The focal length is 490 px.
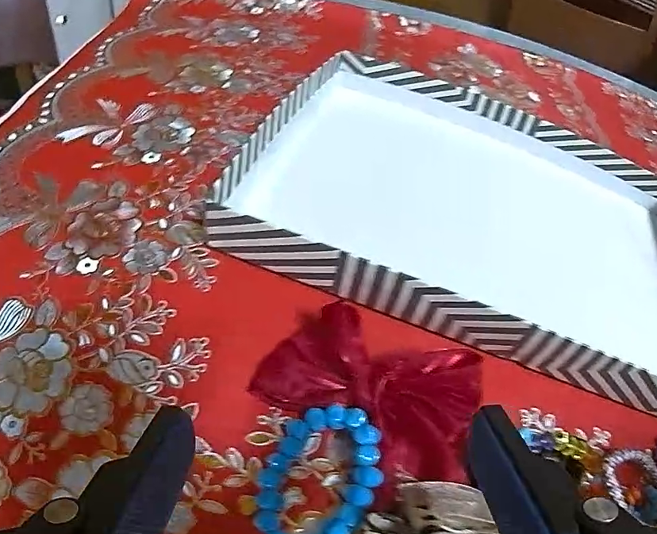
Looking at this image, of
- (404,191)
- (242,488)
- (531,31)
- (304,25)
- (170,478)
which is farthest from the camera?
(531,31)

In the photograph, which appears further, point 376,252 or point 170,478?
point 376,252

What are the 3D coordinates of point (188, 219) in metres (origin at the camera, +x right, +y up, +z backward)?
(-0.086, 0.030, -0.293)

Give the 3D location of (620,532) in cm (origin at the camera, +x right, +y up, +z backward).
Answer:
(4.8, -4.3, -6.1)

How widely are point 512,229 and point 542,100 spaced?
25.2 cm

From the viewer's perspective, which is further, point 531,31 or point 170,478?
point 531,31

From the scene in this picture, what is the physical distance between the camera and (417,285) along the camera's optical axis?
0.770 feet

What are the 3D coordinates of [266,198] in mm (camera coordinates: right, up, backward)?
(-40, 44, -309)

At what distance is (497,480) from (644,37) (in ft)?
3.826

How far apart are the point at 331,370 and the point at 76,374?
0.126 metres

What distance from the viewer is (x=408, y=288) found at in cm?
24.0

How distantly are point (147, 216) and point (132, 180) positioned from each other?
0.039 metres

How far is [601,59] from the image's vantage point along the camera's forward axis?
0.900 metres

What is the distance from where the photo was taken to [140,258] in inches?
10.56

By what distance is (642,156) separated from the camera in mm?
453

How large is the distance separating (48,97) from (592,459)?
48.5 cm

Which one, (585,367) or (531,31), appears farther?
(531,31)

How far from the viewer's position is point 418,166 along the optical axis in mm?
354

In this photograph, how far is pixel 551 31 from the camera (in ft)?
2.867

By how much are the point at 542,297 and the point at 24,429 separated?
30.2 centimetres

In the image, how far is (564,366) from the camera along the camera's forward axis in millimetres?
238

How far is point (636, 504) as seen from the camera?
0.653 feet

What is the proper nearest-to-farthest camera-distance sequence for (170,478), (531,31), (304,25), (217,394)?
(170,478), (217,394), (304,25), (531,31)
